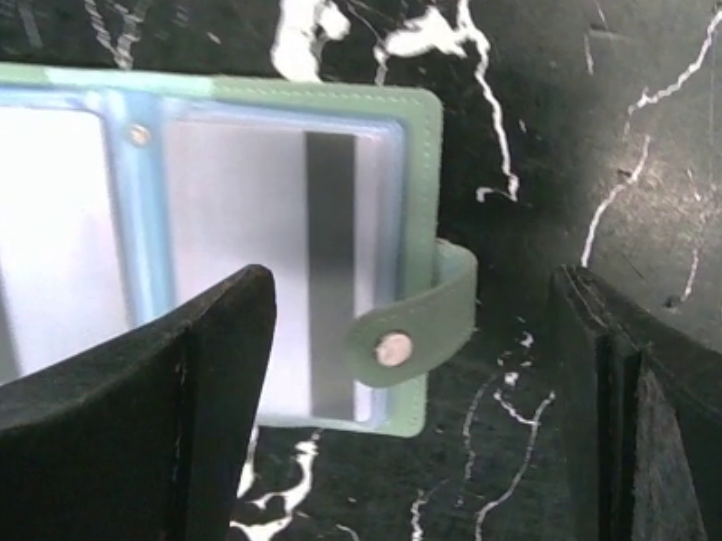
Compute the distance between the fingertips and the soft sage-green folding card holder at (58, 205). Approx. 0.106 m
